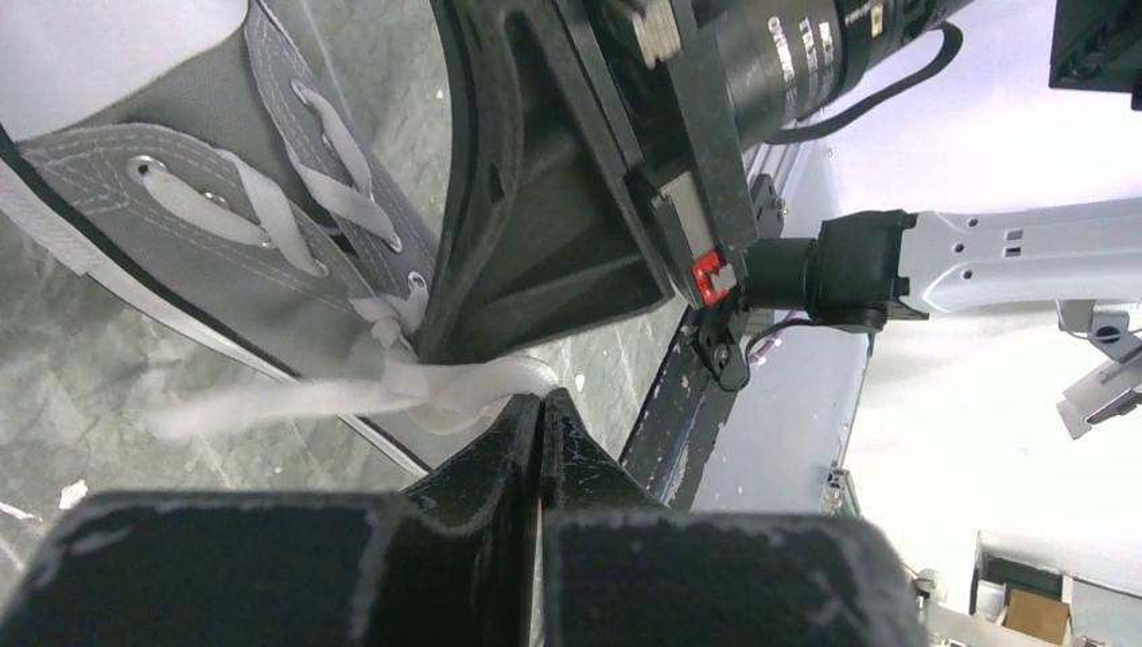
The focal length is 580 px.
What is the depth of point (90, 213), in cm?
14.8
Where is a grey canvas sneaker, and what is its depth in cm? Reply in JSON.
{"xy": [195, 182], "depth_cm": 15.3}
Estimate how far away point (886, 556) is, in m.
0.033
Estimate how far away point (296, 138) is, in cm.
16.4
